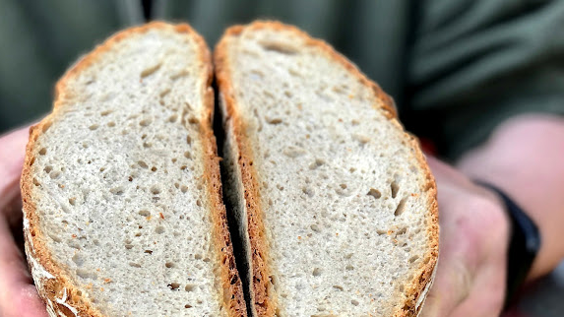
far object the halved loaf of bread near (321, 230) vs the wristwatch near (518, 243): The wristwatch.
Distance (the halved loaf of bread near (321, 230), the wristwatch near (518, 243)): 13.5 cm.
